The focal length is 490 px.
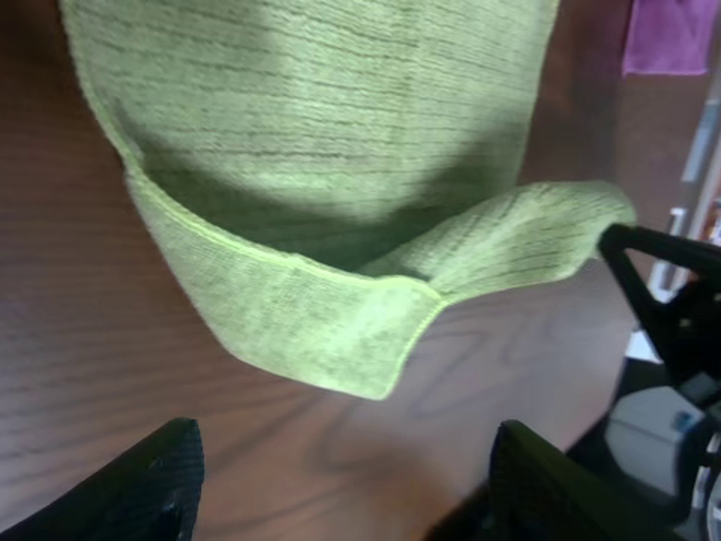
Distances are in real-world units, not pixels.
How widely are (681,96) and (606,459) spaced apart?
5.121 ft

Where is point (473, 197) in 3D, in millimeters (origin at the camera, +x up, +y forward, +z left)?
(48, 328, -75)

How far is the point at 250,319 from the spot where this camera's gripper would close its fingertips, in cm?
10.1

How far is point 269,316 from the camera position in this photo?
0.622 feet

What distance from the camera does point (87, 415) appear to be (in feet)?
0.557

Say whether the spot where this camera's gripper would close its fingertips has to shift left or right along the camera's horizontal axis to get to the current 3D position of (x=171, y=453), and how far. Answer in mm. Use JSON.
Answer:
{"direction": "left", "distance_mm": 28}

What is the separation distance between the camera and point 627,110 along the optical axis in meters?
0.522

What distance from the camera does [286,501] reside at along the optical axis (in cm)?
27.3

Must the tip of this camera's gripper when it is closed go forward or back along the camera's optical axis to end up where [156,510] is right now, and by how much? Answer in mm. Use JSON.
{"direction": "back", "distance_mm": 18}

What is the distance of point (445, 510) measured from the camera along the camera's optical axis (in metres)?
0.461

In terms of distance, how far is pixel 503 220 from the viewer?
0.894ft

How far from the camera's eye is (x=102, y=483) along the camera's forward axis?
6.5 centimetres

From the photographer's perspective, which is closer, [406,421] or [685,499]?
[406,421]

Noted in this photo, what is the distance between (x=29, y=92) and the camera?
0.130m

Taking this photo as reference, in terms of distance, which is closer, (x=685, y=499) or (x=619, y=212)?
(x=619, y=212)

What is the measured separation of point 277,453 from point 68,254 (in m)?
0.153

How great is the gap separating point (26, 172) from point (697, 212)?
1.266 m

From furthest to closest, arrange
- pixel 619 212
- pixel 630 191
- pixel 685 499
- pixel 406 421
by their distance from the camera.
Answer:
pixel 685 499 > pixel 630 191 > pixel 406 421 > pixel 619 212

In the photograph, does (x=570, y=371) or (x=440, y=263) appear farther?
(x=570, y=371)

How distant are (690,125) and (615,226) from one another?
25.72 inches

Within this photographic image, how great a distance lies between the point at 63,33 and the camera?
0.132m

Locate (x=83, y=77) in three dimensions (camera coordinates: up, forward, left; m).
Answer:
(0.057, 0.139, 0.081)

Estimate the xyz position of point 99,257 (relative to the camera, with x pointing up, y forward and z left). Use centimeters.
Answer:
(0.4, 15.7, 8.6)

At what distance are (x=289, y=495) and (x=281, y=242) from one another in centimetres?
15.1

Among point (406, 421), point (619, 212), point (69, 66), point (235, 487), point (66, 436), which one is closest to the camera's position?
point (69, 66)

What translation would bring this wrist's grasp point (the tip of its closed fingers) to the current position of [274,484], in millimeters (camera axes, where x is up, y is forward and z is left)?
(-82, 165, 42)

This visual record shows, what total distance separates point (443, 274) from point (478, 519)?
0.362 metres
